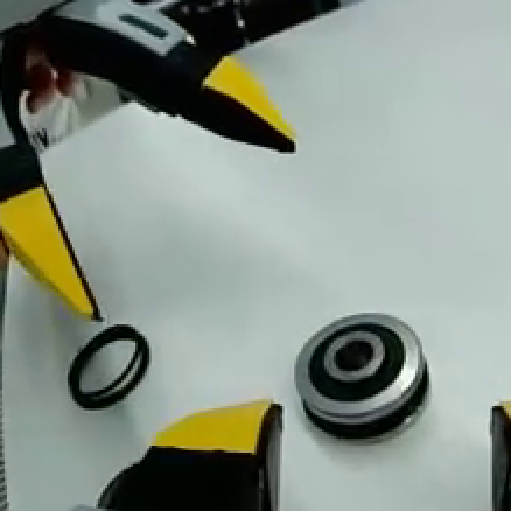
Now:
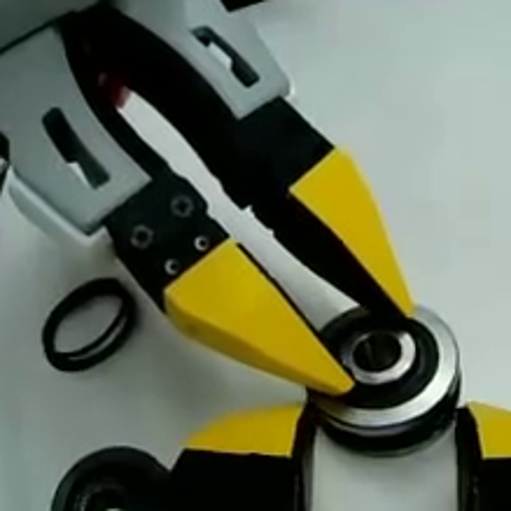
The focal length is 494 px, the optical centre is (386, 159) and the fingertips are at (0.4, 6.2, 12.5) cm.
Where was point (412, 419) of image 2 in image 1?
[385, 407]
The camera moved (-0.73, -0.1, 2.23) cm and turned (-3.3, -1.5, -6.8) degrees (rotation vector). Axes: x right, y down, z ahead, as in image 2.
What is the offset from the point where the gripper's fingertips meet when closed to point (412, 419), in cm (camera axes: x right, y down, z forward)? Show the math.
Same point in image 1: (385, 407)
Lens distortion: noticeable, but triangulation still works here
With the camera's turn undone = (385, 407) rotated by (3.3, 1.5, 6.8) degrees = (371, 371)
Parallax in y = 371 - 419 = -48 px
Pixels from centre = 371 - 159 = 212 px
Depth = (focal length * move down - pixels from centre * move ahead) / parallax = (494 * (-0.1) - 212 * 2.23) / (-48) = (-49.4 - 472.76) / (-48) = -522.16 / (-48) = 10.9 cm
Right of the camera: about 0.6 cm
Down from the camera: about 6.4 cm
Offset = (right, down, depth) - fingertips = (0.6, 6.4, 10.9) - (0.4, 6.2, 12.5) = (0.2, 0.2, -1.6) cm
Would closing now pinch that exact spot? yes
